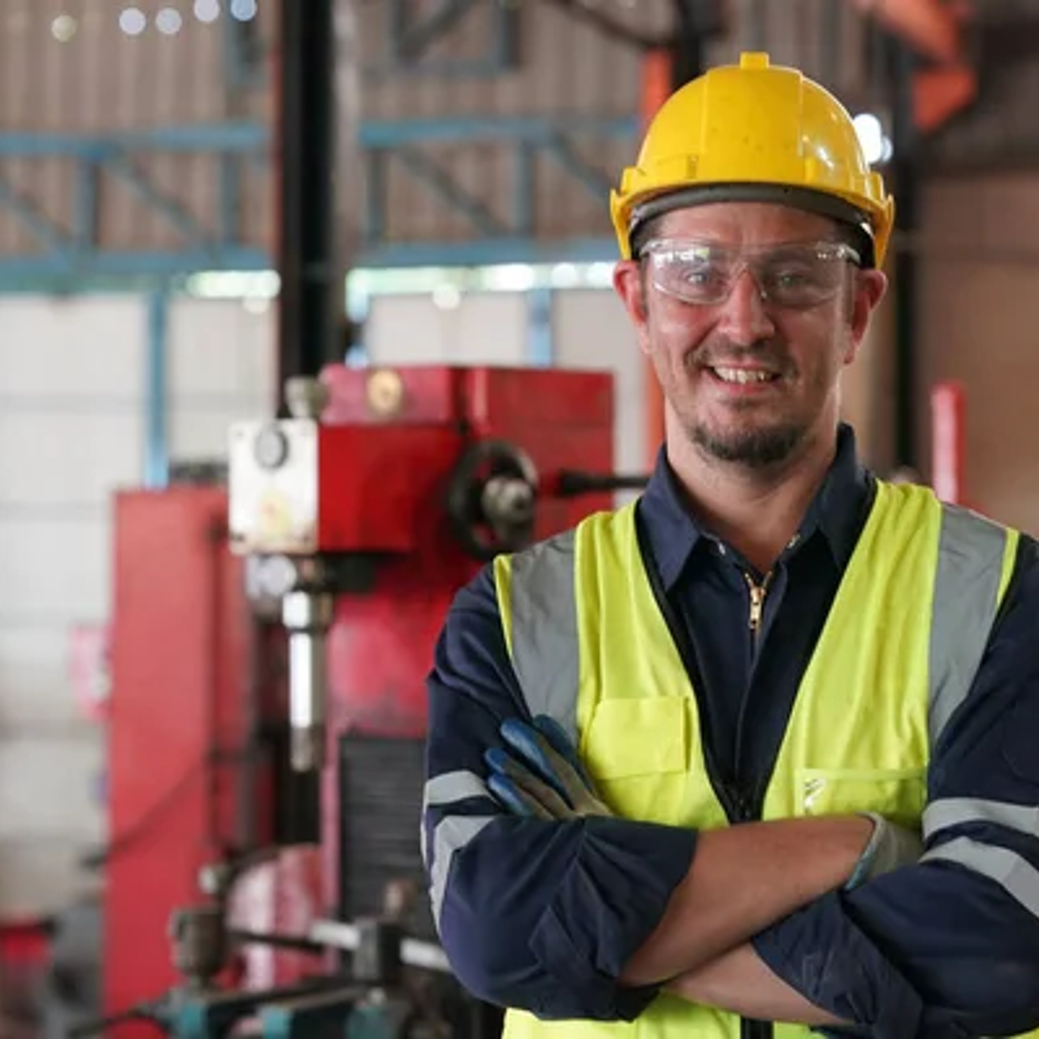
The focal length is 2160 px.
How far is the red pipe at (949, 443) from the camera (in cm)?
589.5
